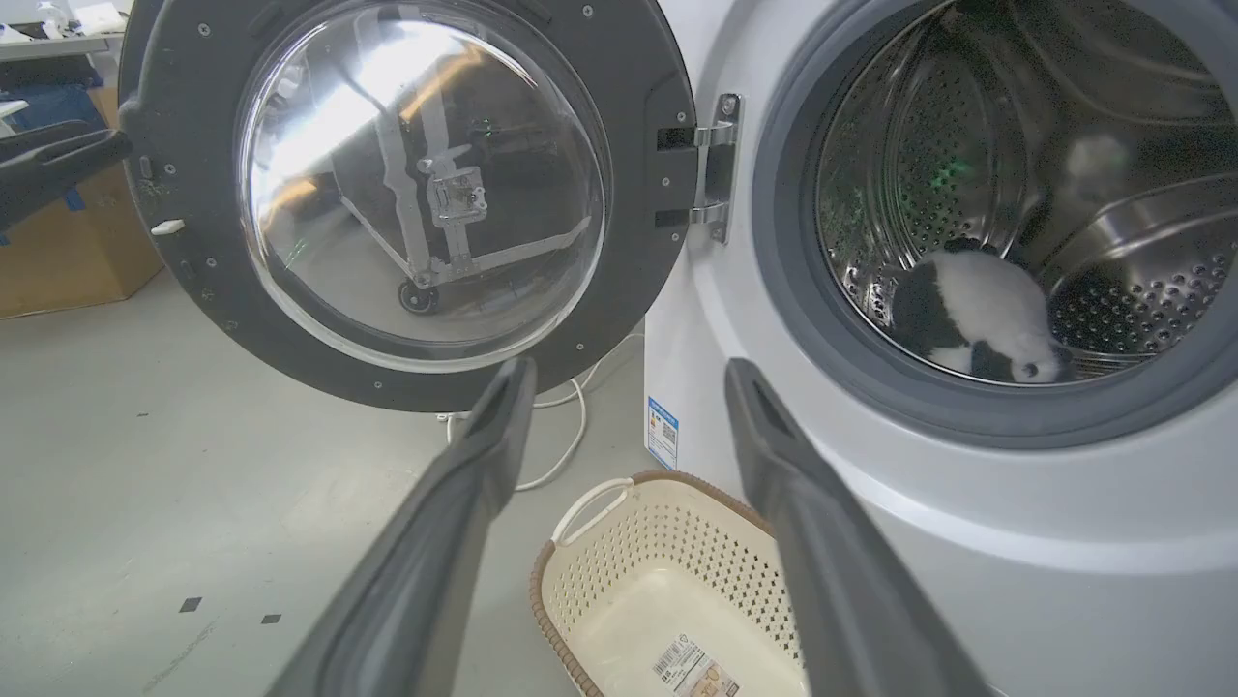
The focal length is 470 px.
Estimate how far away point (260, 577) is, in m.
0.62
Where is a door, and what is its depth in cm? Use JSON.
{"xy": [638, 125], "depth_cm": 40.7}
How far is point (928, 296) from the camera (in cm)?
53.2
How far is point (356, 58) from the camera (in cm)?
32.3
